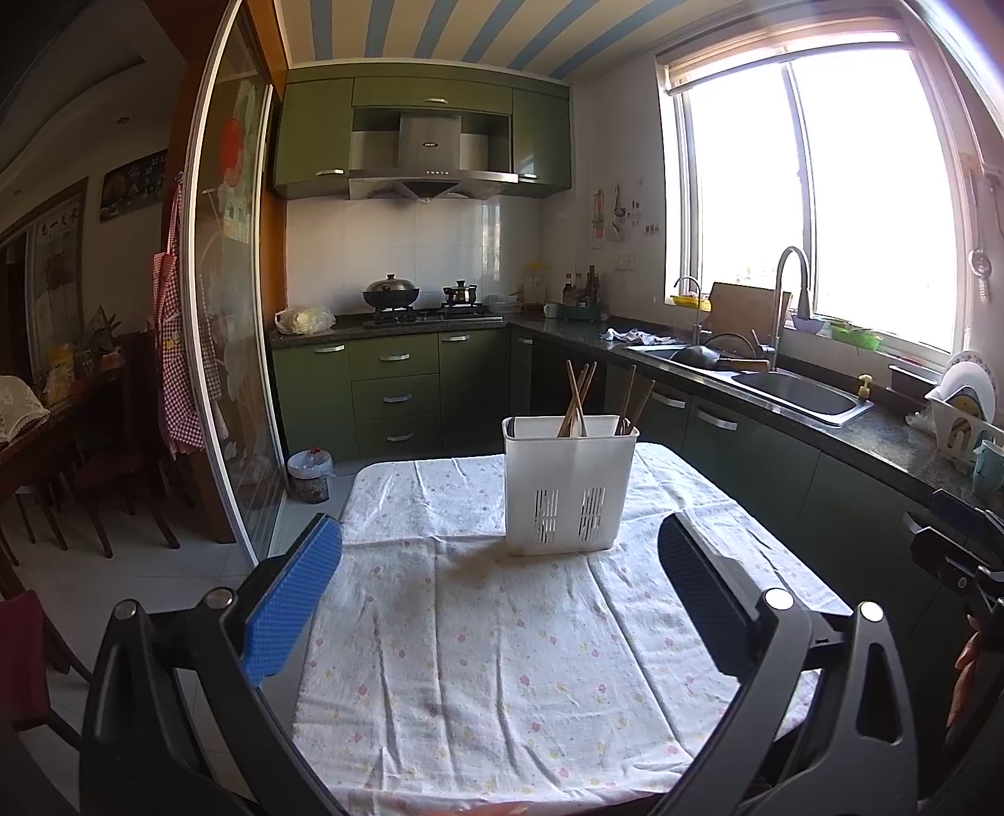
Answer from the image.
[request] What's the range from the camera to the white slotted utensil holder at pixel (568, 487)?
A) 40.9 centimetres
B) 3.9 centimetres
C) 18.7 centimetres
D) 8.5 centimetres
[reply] A
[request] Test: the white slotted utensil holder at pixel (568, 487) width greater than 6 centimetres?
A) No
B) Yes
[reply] B
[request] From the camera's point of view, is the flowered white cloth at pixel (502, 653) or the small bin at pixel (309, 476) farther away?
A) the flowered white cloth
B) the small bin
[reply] B
